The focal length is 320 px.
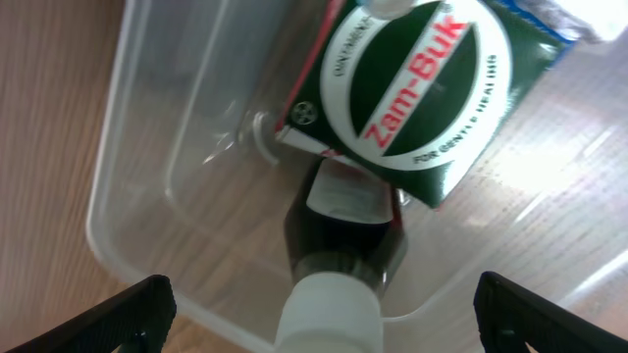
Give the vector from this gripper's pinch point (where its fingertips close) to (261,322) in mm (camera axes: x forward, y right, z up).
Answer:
(155, -43, -81)

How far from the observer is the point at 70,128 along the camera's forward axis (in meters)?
0.21

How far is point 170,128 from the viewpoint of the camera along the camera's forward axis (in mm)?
194

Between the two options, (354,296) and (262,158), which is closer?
(354,296)

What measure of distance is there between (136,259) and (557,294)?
0.960 ft

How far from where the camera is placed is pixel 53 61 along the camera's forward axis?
19.0 centimetres

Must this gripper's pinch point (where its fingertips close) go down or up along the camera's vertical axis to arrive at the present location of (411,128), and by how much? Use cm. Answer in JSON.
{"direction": "up", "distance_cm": 4.9}

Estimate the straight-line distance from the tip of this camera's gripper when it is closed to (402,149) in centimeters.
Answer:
5.2

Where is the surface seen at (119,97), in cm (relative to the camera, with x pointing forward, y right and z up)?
(19.1, -12.0, 4.8)

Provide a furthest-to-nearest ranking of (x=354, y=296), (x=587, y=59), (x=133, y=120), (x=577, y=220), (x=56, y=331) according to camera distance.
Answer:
(x=133, y=120), (x=577, y=220), (x=587, y=59), (x=354, y=296), (x=56, y=331)

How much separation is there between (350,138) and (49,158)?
230 mm

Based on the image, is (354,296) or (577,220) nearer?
(354,296)

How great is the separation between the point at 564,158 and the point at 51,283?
39.6 cm

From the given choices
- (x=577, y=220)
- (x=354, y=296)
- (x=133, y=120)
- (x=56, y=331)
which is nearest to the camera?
(x=56, y=331)

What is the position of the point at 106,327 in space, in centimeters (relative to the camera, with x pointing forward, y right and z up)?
(6.7, -4.5, -3.2)

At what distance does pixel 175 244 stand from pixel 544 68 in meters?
0.23

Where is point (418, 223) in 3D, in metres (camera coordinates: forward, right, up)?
(0.189, 0.060, -0.027)

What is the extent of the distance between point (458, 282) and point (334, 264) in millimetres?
137

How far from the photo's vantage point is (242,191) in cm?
20.3

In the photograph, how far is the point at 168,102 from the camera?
0.613ft

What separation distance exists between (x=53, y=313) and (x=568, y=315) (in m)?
0.40

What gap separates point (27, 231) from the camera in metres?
0.26

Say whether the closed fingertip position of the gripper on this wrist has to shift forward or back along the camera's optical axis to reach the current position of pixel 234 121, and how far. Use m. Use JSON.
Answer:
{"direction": "forward", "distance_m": 0.089}

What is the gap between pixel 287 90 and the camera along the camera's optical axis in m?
0.17

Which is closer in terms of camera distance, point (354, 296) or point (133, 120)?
point (354, 296)

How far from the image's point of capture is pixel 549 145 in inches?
6.23

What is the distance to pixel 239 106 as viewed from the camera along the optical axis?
0.18 metres
